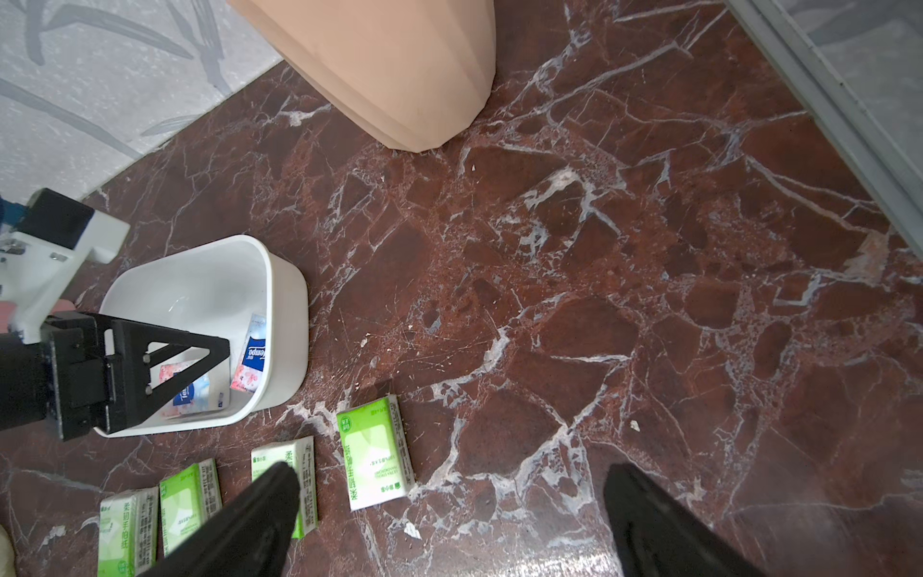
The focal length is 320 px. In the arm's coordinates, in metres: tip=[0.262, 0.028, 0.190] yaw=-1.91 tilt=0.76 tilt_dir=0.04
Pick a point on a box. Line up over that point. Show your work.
Box: pixel (380, 473)
Going straight down, the gripper lands at: (526, 408)
Error right in the picture ≈ -0.116 m
Error up in the picture ≈ -0.049 m
Picture right, in the arm's axes = (cos(yaw), sin(yaw)) = (cos(-1.91), sin(-1.91)) = (-0.333, -0.943)
Picture up, in the arm's axes = (-sin(yaw), cos(yaw)) = (0.943, -0.333)
Move = error right · picture right + error up · picture up = -0.116 · (-0.333, -0.943) + (-0.049) · (0.943, -0.333) = (-0.008, 0.126) m
New position = tip + move = (0.262, 0.028) + (-0.008, 0.126) = (0.254, 0.154) m
Length of the move = √((-0.008)² + 0.126²) = 0.126 m
Lined up already (within 0.02 m)? 0.126 ≥ 0.02, so no
